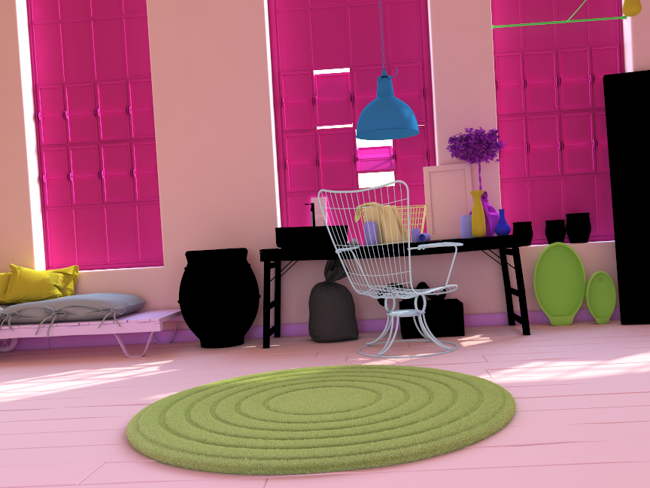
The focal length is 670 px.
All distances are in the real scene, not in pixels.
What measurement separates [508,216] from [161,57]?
3553mm

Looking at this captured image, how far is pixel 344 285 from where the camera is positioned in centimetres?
614

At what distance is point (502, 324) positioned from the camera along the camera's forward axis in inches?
236

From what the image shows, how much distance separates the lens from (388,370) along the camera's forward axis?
398 cm

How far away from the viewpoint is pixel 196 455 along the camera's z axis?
2.61 metres

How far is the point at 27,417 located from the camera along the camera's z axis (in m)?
3.62

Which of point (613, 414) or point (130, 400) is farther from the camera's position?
point (130, 400)

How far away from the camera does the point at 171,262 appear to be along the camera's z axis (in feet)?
20.6

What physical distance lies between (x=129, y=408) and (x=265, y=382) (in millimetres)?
759

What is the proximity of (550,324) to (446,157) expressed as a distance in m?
1.76

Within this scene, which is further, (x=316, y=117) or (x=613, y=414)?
(x=316, y=117)

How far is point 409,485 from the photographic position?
7.41 ft

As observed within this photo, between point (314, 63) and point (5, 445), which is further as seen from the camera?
point (314, 63)

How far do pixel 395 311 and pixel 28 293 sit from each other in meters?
3.24

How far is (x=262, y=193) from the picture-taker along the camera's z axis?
620 centimetres

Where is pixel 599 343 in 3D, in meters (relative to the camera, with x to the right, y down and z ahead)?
(1.98, 0.72, 4.75)

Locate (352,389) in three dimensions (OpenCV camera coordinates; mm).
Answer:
(147, 779, 3546)

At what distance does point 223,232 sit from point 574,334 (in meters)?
3.20

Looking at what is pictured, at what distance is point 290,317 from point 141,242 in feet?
5.39

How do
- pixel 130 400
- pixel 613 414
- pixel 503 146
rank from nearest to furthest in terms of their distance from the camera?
pixel 613 414
pixel 130 400
pixel 503 146

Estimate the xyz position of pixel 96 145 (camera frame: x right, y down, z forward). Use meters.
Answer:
(-2.19, -0.94, 6.53)

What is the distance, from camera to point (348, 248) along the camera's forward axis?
5.13 metres

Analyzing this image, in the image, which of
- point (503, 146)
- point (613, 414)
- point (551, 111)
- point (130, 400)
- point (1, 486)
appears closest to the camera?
point (1, 486)
